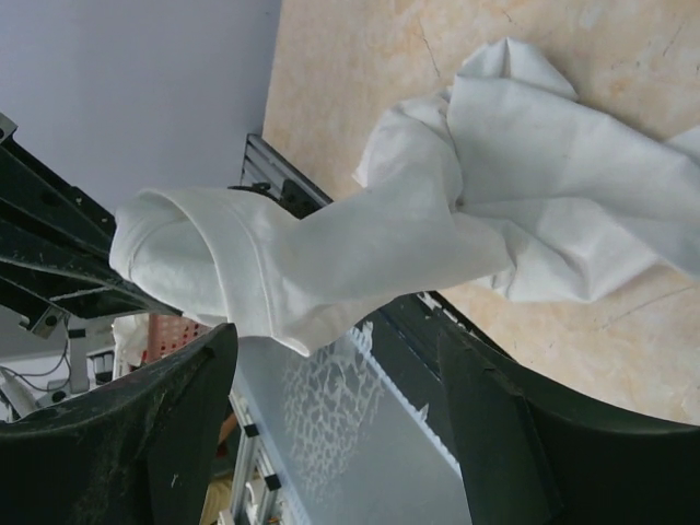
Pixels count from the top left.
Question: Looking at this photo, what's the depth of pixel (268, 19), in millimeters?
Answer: 729 millimeters

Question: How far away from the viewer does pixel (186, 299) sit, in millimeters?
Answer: 194 millimeters

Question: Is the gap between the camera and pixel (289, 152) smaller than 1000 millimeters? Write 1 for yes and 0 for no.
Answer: 1

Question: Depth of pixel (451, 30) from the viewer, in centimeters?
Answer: 38.6 centimeters

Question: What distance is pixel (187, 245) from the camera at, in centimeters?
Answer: 20.3 centimeters

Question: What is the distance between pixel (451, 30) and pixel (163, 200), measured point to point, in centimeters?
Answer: 31.3 centimeters

